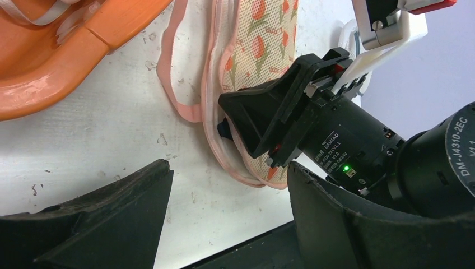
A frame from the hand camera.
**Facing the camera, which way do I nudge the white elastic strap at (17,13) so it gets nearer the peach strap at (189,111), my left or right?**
left

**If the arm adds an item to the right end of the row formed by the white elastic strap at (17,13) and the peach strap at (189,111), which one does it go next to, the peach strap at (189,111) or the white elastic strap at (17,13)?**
the peach strap

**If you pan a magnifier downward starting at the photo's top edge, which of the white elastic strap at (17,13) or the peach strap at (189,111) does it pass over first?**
the white elastic strap

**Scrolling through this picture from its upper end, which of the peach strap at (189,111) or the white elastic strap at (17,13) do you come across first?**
the white elastic strap

